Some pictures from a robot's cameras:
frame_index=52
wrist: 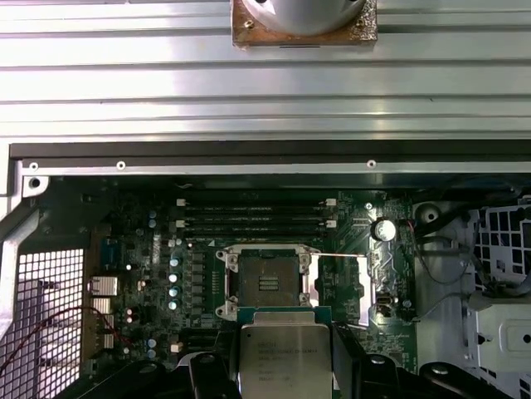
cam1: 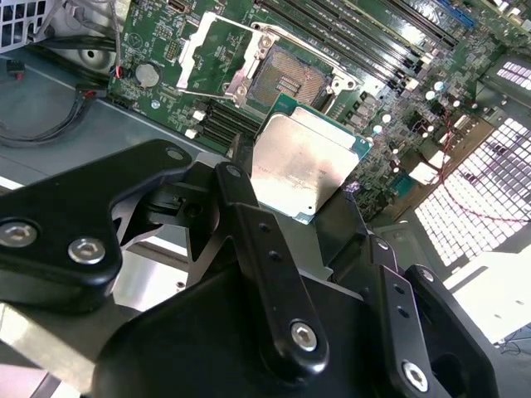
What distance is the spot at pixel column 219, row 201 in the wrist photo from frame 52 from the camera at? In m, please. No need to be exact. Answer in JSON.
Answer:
{"value_m": 0.33}
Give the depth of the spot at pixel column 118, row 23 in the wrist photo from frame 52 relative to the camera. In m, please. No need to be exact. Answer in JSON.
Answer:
{"value_m": 0.36}
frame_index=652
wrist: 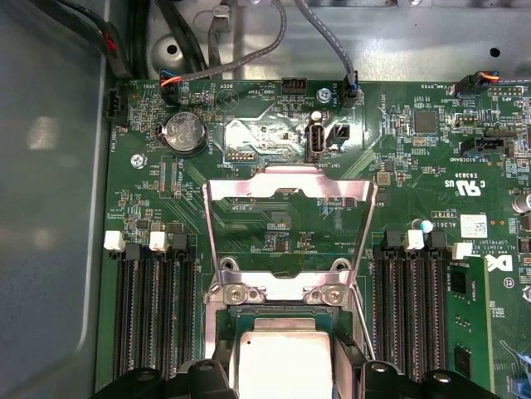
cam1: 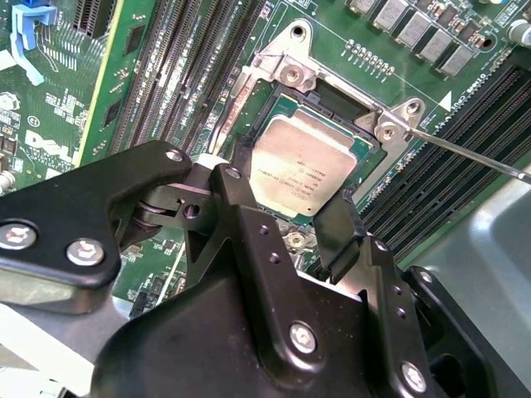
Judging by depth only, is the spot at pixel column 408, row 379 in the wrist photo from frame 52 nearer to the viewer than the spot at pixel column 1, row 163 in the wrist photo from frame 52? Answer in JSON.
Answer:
{"value": true}
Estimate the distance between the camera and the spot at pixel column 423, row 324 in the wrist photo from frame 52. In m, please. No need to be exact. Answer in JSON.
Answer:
{"value_m": 0.33}
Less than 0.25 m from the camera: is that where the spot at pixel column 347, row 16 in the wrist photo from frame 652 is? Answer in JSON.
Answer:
{"value": true}
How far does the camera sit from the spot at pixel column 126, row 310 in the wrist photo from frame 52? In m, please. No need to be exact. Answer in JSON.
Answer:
{"value_m": 0.31}
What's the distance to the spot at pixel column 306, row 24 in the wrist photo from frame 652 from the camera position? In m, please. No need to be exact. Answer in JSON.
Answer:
{"value_m": 0.19}
